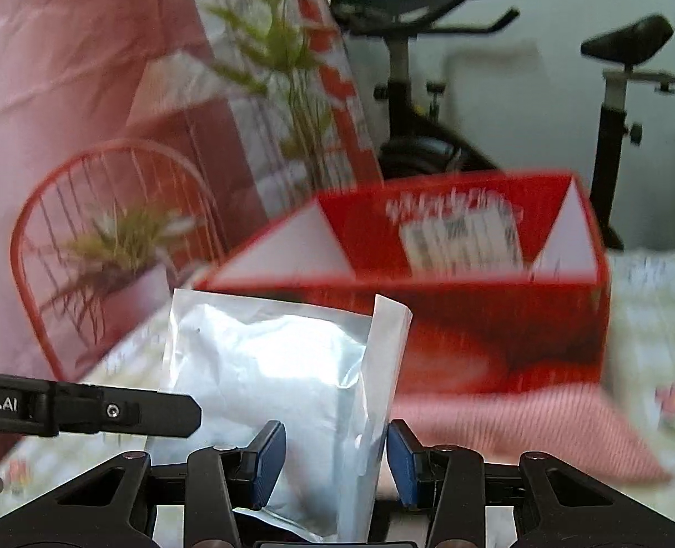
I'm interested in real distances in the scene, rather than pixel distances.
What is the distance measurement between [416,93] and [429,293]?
3.378ft

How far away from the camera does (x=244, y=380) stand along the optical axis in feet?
0.516

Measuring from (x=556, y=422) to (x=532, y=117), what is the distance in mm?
1189

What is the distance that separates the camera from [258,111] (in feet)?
2.782

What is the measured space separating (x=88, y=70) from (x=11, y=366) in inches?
20.54

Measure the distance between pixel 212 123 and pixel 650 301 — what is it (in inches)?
30.88

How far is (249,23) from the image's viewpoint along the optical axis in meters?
0.794

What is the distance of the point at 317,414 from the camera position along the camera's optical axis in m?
0.140

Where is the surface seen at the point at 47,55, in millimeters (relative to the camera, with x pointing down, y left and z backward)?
(-399, 487, -507)

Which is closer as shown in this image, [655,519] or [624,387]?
[655,519]

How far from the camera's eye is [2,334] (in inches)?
19.89

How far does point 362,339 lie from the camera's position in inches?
6.02

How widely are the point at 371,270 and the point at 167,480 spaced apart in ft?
1.453

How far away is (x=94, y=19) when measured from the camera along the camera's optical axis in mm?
554

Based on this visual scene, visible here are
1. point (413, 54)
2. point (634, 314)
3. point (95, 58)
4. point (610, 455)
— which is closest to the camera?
point (610, 455)

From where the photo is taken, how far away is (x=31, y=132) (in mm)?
516

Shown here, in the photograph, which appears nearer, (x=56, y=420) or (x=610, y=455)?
(x=56, y=420)

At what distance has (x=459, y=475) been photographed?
0.253 ft

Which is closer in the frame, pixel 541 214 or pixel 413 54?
pixel 541 214

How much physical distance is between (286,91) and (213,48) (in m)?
0.206

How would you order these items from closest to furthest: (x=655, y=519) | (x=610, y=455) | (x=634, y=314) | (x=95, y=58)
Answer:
1. (x=655, y=519)
2. (x=610, y=455)
3. (x=634, y=314)
4. (x=95, y=58)

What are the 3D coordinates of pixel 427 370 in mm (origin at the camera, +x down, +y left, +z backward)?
(62, -58, -260)

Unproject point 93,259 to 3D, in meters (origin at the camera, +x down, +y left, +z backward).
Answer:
(-0.038, 0.417, -0.625)
